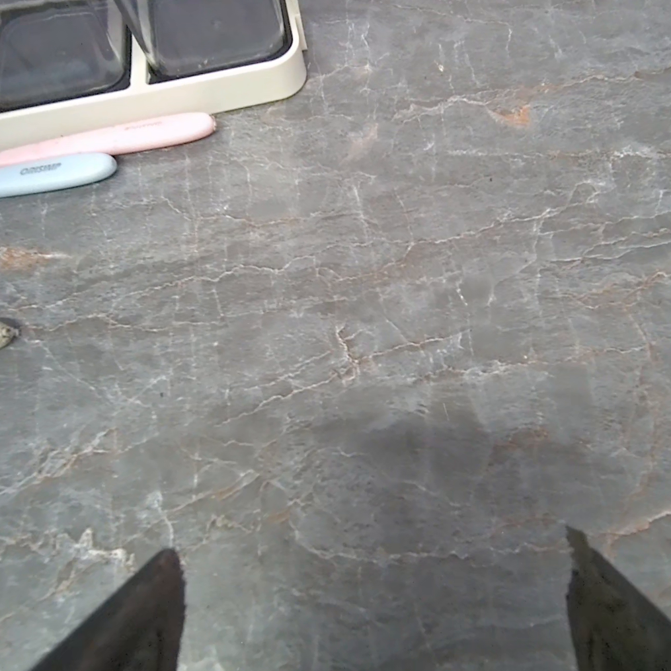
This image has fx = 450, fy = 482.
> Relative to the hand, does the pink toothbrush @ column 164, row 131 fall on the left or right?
Left.
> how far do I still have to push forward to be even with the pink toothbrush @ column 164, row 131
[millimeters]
167 millimeters.
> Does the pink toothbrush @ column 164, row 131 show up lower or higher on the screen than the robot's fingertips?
Higher.
